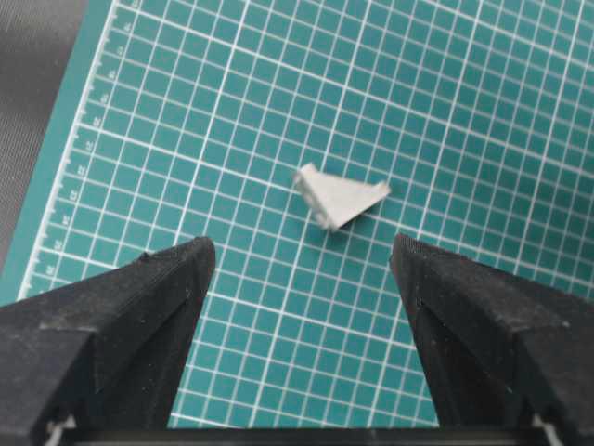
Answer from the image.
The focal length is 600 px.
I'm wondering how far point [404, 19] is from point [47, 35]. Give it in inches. 6.0
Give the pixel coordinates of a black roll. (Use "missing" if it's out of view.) missing
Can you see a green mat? yep
